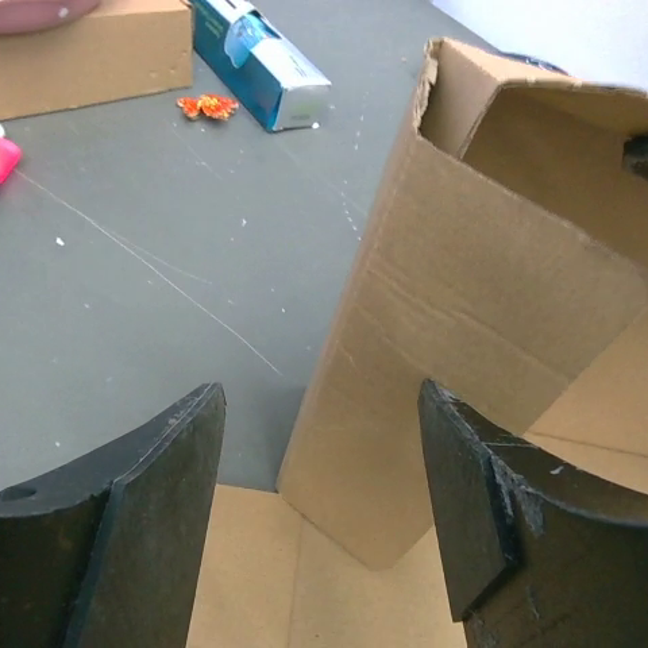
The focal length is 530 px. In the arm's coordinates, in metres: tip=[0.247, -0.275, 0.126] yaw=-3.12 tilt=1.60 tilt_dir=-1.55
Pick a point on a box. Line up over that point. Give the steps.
Box: at (124, 50)
Going straight down, the gripper lands at: (262, 533)
Error right in the image: about -0.134 m
Error up in the image: about 0.320 m
Image right, in the arm's axes = (cos(yaw), sin(yaw)) = (cos(-3.12), sin(-3.12)) = (-1.000, -0.022)
Image up, in the arm's axes = (-sin(yaw), cos(yaw)) = (0.022, -1.000)
Move = error right * image right + error up * image up = -0.134 * (-1.000, -0.022) + 0.320 * (0.022, -1.000) = (0.141, -0.317) m
Target = tip + move = (0.247, -0.275) + (0.141, -0.317) = (0.388, -0.592) m
Length of the move = sqrt(0.141^2 + (-0.317)^2) = 0.347 m
Already lined up (within 0.02 m)? 0.347 >= 0.02, so no
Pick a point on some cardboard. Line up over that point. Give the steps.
Cardboard: at (277, 586)
Going straight down, the gripper lands at: (262, 533)
Error right in the image: about 0.008 m
Error up in the image: about -0.021 m
Image right, in the arm's axes = (cos(yaw), sin(yaw)) = (cos(-3.12), sin(-3.12)) = (-1.000, -0.022)
Image up, in the arm's axes = (-sin(yaw), cos(yaw)) = (0.022, -1.000)
Move = error right * image right + error up * image up = 0.008 * (-1.000, -0.022) + (-0.021) * (0.022, -1.000) = (-0.008, 0.021) m
Target = tip + move = (0.247, -0.275) + (-0.008, 0.021) = (0.239, -0.254) m
Length of the move = sqrt((-0.008)^2 + 0.021^2) = 0.022 m
Already lined up (within 0.02 m)? 0.022 >= 0.02, so no
